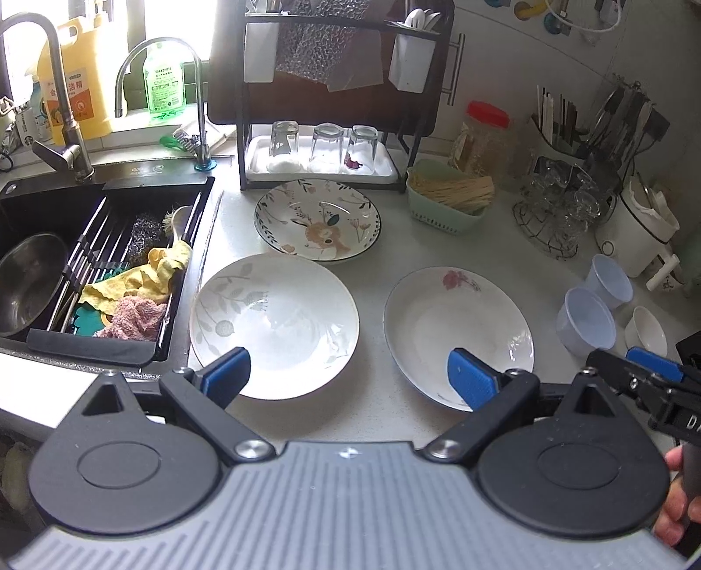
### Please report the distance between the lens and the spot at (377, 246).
It's roughly 19.4 inches from the lens.

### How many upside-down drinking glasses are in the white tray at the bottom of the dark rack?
There are three glasses in the white tray.

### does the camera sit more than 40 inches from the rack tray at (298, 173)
nope

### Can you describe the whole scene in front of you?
I'm looking at a kitchen counter with patterned plates laid out in the middle and a dark rack behind them. On the left is a dark sink with cloths on a draining rack, with bottles by the bright window behind it. On the right are bowls, utensils in holders and a wire stand of glasses, and black gripper parts with blue pads are at the bottom of my view.

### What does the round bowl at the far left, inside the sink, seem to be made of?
It seems to be made of metal, probably stainless steel.

